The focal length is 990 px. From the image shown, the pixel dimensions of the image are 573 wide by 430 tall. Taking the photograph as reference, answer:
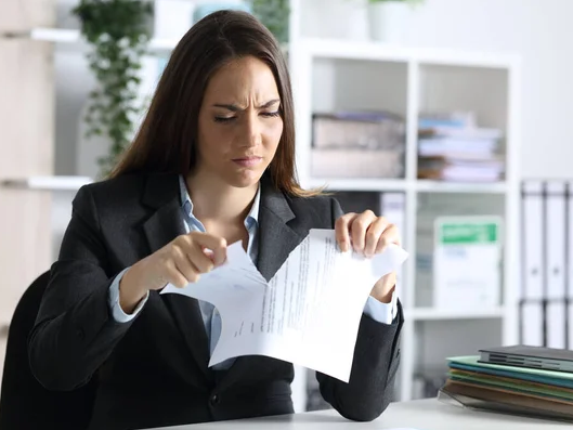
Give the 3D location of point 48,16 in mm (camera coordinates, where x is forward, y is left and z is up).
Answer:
(2890, 695, 578)

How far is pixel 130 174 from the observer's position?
5.88 ft

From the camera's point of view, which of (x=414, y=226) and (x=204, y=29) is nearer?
(x=204, y=29)

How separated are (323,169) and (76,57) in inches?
33.9

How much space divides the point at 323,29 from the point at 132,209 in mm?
2030

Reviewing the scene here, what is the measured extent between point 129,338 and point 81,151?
1.49 metres

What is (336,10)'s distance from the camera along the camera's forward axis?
361cm

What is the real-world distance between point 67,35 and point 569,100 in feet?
6.97

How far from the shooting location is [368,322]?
160 cm

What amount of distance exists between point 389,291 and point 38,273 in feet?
5.15

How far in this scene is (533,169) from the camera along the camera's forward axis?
3.95 metres

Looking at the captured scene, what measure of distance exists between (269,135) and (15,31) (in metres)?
1.44

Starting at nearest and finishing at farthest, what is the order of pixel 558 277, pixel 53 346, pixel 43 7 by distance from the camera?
pixel 53 346, pixel 43 7, pixel 558 277

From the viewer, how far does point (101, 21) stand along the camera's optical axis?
2.89 meters

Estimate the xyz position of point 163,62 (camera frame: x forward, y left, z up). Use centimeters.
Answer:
(298, 37, 46)

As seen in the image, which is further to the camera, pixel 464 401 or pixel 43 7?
pixel 43 7

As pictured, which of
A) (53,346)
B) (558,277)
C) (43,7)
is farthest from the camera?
(558,277)

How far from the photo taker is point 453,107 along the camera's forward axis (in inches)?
147

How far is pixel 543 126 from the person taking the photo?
3.97m

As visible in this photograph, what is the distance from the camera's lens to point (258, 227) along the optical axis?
5.75ft

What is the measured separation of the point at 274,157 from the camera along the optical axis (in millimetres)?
1796

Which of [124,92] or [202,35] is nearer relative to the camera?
[202,35]

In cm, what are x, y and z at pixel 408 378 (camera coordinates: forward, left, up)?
(343, -42, -56)
